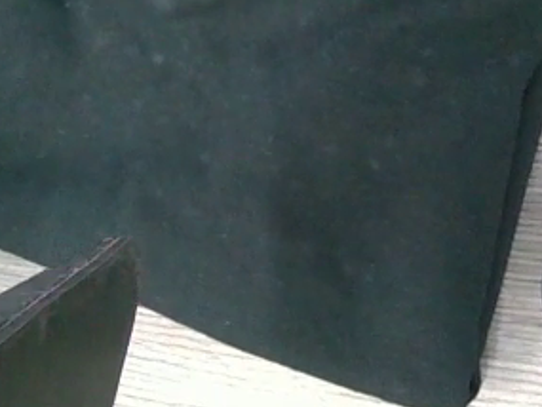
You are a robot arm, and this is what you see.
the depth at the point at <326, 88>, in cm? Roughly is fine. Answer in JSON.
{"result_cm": 21}
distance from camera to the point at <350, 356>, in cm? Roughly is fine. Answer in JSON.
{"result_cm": 21}
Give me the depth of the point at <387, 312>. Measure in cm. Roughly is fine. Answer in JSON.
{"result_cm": 21}
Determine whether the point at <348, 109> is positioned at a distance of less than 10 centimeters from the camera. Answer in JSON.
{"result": false}
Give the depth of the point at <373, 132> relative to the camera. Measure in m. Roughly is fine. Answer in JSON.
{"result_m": 0.20}
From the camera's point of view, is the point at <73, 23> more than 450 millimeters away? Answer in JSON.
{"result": false}
